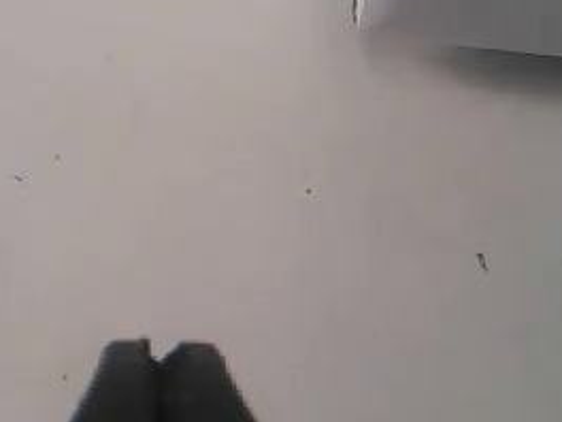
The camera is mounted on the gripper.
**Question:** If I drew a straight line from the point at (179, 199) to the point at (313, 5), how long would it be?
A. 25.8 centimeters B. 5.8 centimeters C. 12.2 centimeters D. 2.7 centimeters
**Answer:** C.

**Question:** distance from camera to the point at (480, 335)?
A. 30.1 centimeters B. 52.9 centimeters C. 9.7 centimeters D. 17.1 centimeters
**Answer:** A.

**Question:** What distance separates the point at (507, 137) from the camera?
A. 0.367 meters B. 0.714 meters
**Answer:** A.

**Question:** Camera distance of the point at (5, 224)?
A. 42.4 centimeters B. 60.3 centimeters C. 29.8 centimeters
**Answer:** C.

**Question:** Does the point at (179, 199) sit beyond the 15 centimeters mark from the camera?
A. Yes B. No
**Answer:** A.

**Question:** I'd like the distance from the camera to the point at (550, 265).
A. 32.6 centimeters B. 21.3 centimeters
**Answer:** A.

